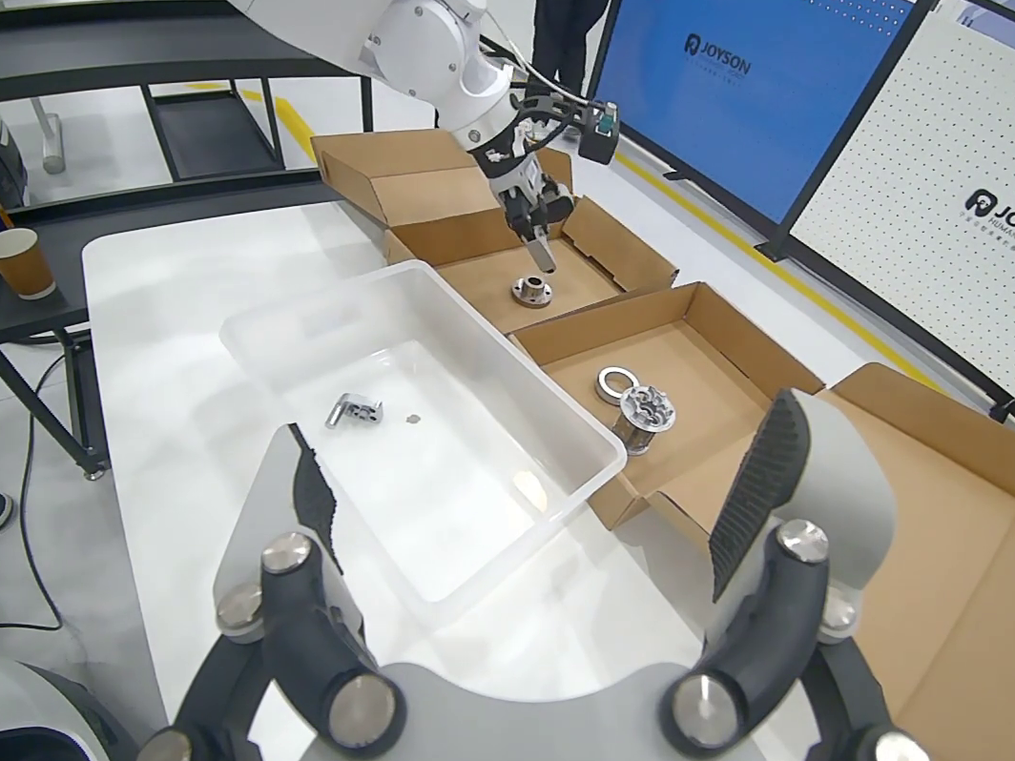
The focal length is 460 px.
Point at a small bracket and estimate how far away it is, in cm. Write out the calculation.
Position in the image: (357, 413)
Opposite edges: (331, 411), (382, 406)
Size in the image = √((382 - 331)² + (411 - 406)²) = 51 px
Actual size ≈ 4.5 cm
Depth = focal length · actual size / size in the image = 460 · 4.5 / 51 = 40.6 cm
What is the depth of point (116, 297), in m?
0.47
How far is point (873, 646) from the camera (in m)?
0.29
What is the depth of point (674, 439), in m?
0.49
